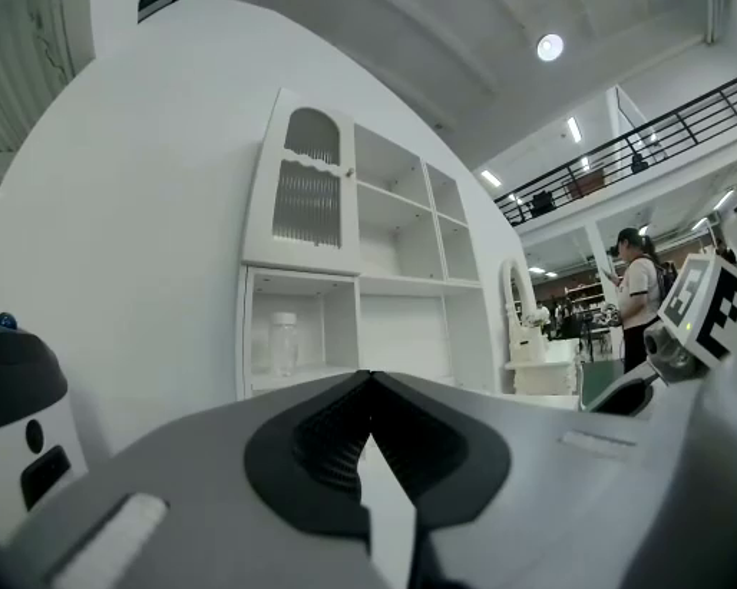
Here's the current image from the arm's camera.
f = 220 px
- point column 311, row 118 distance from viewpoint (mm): 554
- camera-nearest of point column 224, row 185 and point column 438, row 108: point column 224, row 185
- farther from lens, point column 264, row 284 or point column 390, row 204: point column 390, row 204
